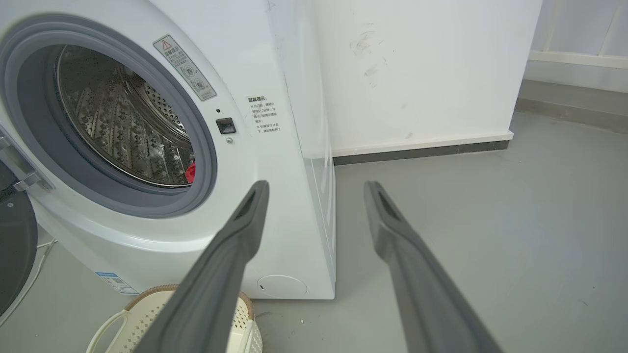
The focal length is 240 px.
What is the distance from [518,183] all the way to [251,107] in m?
0.916

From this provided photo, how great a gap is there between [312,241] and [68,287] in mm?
906

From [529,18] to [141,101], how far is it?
3.842 feet

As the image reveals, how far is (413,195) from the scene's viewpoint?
840 mm

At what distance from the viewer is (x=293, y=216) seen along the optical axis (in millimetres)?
409

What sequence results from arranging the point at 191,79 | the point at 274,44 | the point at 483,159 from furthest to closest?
the point at 483,159, the point at 191,79, the point at 274,44

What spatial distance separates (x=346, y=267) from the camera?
666 millimetres

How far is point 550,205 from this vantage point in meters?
0.699

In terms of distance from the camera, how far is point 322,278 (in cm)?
52.2

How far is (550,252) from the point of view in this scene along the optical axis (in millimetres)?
586

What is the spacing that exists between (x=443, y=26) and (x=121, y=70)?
92.4cm

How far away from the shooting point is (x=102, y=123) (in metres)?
0.544

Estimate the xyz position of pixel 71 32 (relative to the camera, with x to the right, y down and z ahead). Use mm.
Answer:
(-290, -171, 277)

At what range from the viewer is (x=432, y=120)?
0.897 metres

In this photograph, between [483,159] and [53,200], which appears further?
[483,159]

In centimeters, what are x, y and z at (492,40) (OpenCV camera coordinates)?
(56.2, -41.4, 73.0)

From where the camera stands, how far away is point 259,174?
359 mm

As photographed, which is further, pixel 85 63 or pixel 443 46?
pixel 443 46

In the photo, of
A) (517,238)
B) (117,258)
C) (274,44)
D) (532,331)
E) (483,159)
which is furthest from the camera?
(483,159)

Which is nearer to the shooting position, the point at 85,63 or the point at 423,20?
the point at 85,63

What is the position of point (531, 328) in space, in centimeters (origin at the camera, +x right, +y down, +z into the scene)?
(45.1, 31.9, 47.0)

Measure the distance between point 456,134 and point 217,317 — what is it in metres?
1.051

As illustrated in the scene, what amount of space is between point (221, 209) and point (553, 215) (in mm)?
892
